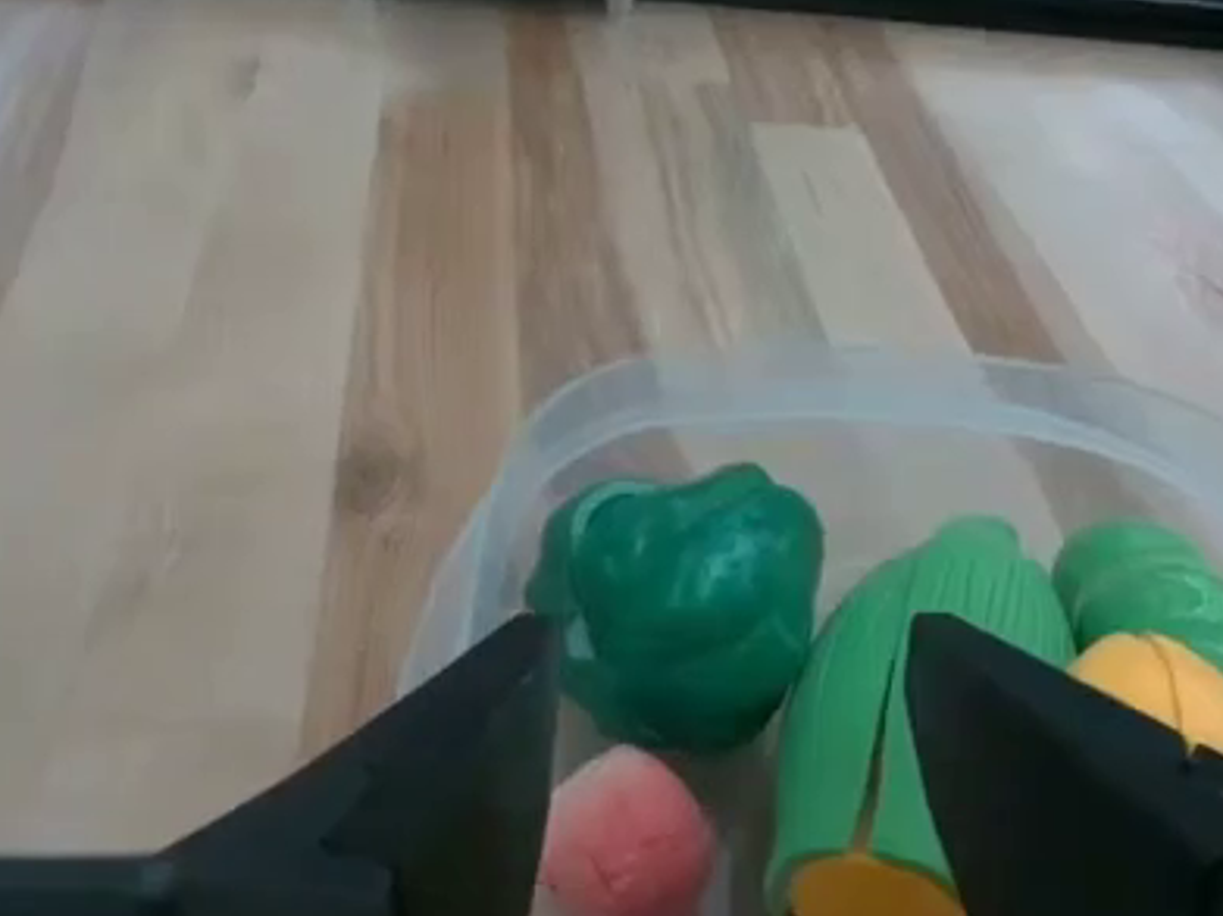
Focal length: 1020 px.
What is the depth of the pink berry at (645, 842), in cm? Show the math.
Actual size ≈ 2.8 cm
Opposite edges: (551, 905), (702, 805)
Size in the image = √((702 − 551)² + (905 − 805)²) = 181 px
Depth = focal length × actual size ÷ size in the image = 1020 × 2.8 ÷ 181 = 15.8 cm
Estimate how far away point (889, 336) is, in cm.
29.7
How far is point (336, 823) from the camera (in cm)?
6.2
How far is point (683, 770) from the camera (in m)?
0.19
